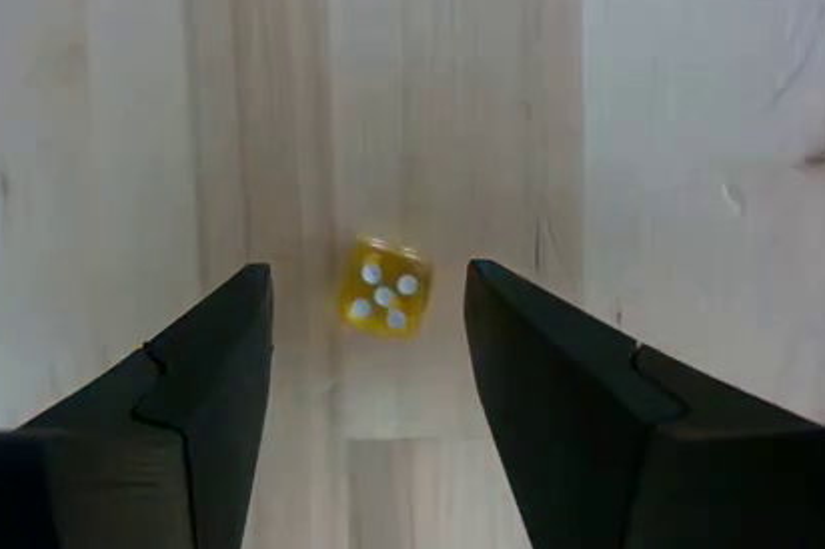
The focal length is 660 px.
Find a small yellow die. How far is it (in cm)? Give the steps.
Pixel: (389, 273)
Opposite edges: (372, 334), (396, 247)
Size in pixels = √((396 - 372)² + (334 - 247)²) = 90 px
Real size ≈ 1.6 cm
Depth = focal length · real size / size in pixels = 660 · 1.6 / 90 = 11.7 cm
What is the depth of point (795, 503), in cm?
4.3
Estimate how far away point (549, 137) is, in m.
0.11
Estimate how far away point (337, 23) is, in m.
0.12
